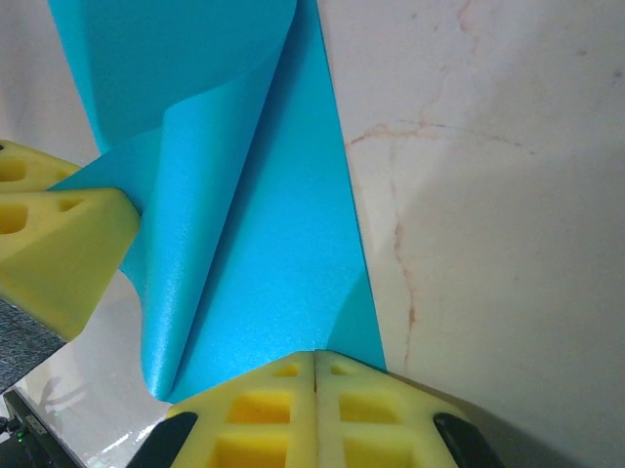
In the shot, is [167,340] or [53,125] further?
[53,125]

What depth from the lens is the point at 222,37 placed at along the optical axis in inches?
3.23

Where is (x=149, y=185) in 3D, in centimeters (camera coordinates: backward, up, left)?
(-10.9, 1.4, 4.6)

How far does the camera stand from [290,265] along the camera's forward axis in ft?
0.290

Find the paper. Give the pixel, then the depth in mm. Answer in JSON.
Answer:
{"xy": [265, 245], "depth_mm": 92}

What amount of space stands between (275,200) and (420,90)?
0.038 m

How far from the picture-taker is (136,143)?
0.105 metres

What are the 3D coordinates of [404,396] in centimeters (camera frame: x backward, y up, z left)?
(-6.9, -2.9, -1.7)

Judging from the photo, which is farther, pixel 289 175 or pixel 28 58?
pixel 28 58

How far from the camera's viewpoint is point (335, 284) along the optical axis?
8.2cm

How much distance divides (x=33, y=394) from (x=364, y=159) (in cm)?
44.3

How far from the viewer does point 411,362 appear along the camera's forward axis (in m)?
0.076

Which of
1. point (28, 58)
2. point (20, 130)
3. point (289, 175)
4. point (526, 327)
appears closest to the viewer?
point (526, 327)

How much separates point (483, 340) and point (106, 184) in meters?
0.101

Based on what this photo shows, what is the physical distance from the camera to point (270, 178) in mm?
84

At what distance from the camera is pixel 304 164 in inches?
3.07

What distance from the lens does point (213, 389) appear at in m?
0.072

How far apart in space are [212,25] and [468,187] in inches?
2.52
